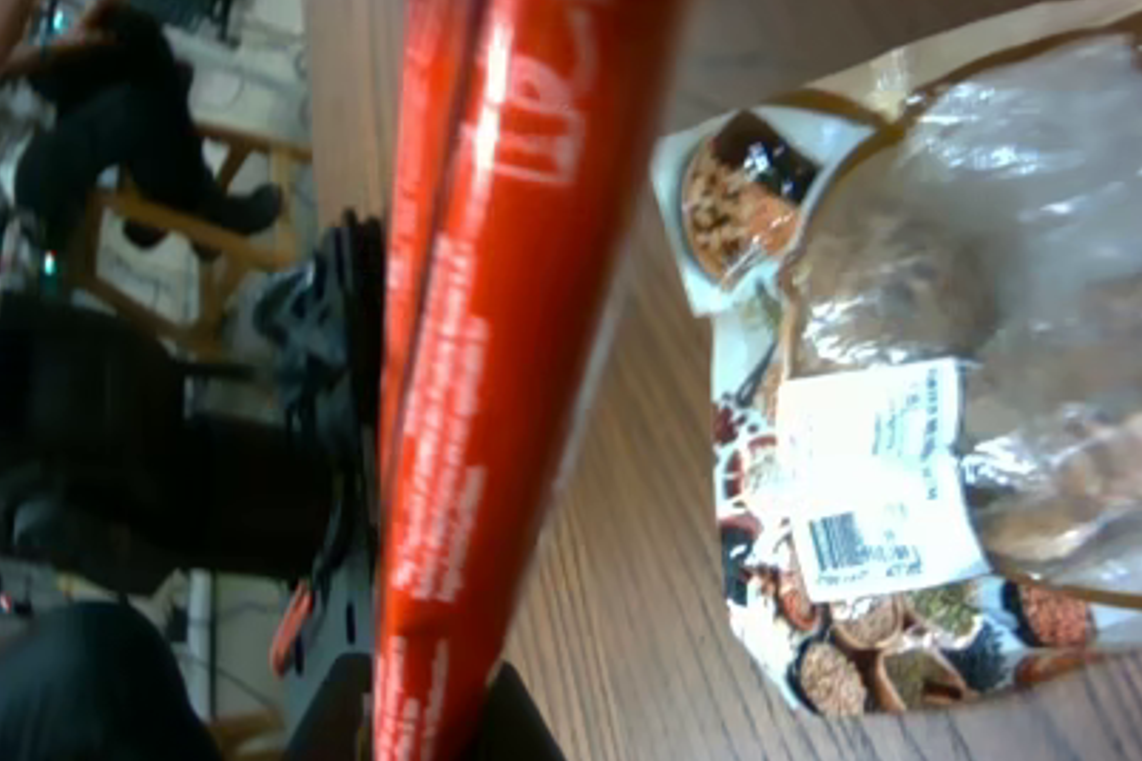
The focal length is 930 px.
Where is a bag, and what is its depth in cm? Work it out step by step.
Position in the image: (1012, 237)
Edges: (1003, 17), (1102, 645)
Span in pixels = sqrt((1102 - 1003)^2 + (645 - 17)^2) = 636 px
Physical span: about 13.1 cm
Distance = focal length * physical span / span in pixels = 930 * 13.1 / 636 = 19.2 cm
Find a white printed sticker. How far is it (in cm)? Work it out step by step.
Position in the image: (867, 421)
Edges: (862, 372), (894, 591)
Span in pixels = sqrt((894 - 862)^2 + (591 - 372)^2) = 221 px
Physical span: about 4.6 cm
Distance = focal length * physical span / span in pixels = 930 * 4.6 / 221 = 19.4 cm
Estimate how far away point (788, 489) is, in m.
0.20
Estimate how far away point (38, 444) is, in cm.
28.9
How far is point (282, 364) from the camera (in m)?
0.42
